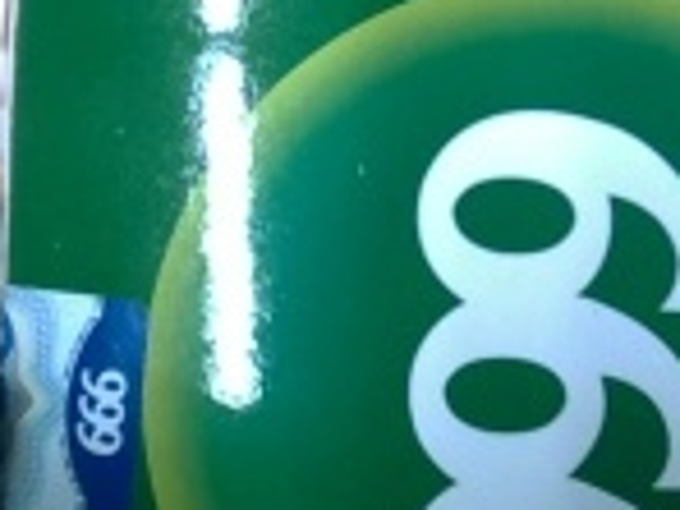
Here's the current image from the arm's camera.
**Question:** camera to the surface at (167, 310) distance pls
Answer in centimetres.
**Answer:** I'd say 7.4 centimetres.

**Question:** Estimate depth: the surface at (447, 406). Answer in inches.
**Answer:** 2.9 inches, roughly.

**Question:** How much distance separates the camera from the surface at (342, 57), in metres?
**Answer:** Depth: 0.071 metres.

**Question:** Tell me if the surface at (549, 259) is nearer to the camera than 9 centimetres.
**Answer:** Yes

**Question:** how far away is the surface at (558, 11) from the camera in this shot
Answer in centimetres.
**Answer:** Estimated at 7.0 centimetres.

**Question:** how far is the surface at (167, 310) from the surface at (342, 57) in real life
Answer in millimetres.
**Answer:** approx 22 millimetres

